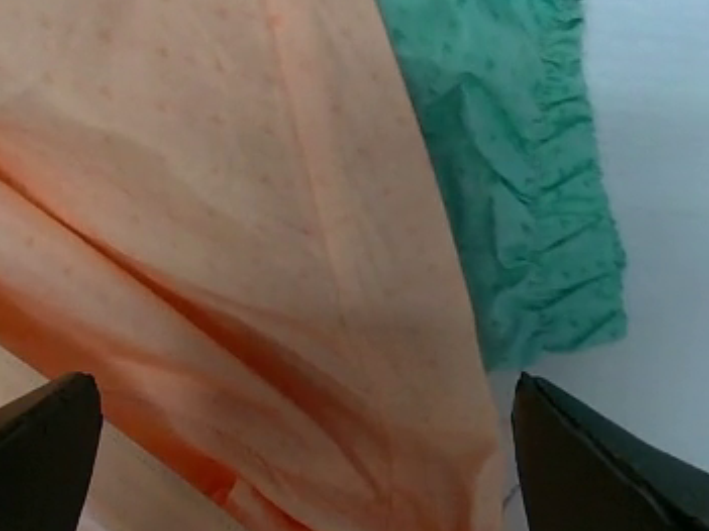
Q: Who is nearer to the camera, the surface at (332,447) or the surface at (681,521)?
A: the surface at (681,521)
Q: 10 in — is the surface at (259,124) closer than that to the camera?
A: yes
Q: Of the surface at (287,136) and the surface at (146,289), which one is farther from the camera?
A: the surface at (146,289)
Q: What is the distance between the camera and the surface at (356,71)?
A: about 5.8 in
Q: I want to know how far the surface at (180,202) is from the camera.
A: about 6.2 in
Q: The surface at (681,521) from the surface at (332,447), distance?
A: about 4.7 in
